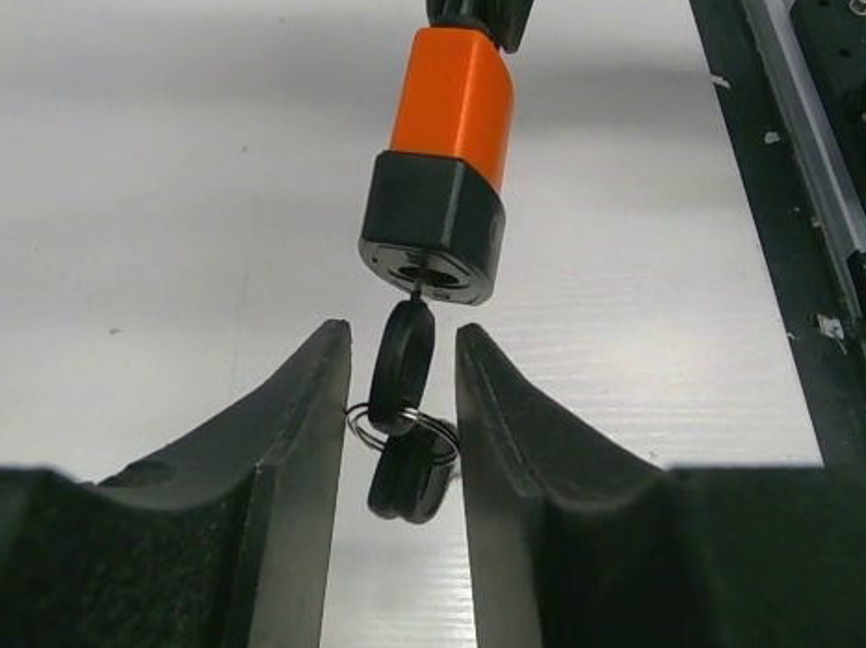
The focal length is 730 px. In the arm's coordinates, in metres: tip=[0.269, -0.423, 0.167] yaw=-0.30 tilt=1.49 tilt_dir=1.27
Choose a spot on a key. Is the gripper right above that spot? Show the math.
Key: at (407, 353)
Going straight down, the gripper lands at: (398, 335)
Gap right in the picture ≈ 0.002 m
Gap up in the picture ≈ -0.011 m
Picture right, in the arm's axes = (cos(yaw), sin(yaw)) = (cos(-0.30), sin(-0.30)) = (0.955, -0.296)
Picture up, in the arm's axes = (-sin(yaw), cos(yaw)) = (0.296, 0.955)
Move = gap right * picture right + gap up * picture up = 0.002 * (0.955, -0.296) + (-0.011) * (0.296, 0.955) = (-0.001, -0.011) m
Goal = tip + move = (0.269, -0.423) + (-0.001, -0.011) = (0.268, -0.434) m
Distance to move = sqrt((-0.001)^2 + (-0.011)^2) = 0.011 m
Lined up (within 0.02 m)? 0.011 < 0.02, so yes
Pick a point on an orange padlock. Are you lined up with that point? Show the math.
Orange padlock: at (450, 153)
Going straight down, the gripper lands at: (398, 335)
Gap right in the picture ≈ 0.010 m
Gap up in the picture ≈ 0.011 m
Picture right, in the arm's axes = (cos(yaw), sin(yaw)) = (cos(-0.30), sin(-0.30)) = (0.955, -0.296)
Picture up, in the arm's axes = (-sin(yaw), cos(yaw)) = (0.296, 0.955)
Move = gap right * picture right + gap up * picture up = 0.010 * (0.955, -0.296) + 0.011 * (0.296, 0.955) = (0.013, 0.008) m
Goal = tip + move = (0.269, -0.423) + (0.013, 0.008) = (0.282, -0.415) m
Distance to move = sqrt(0.013^2 + 0.008^2) = 0.015 m
Lined up (within 0.02 m)? 0.015 < 0.02, so yes
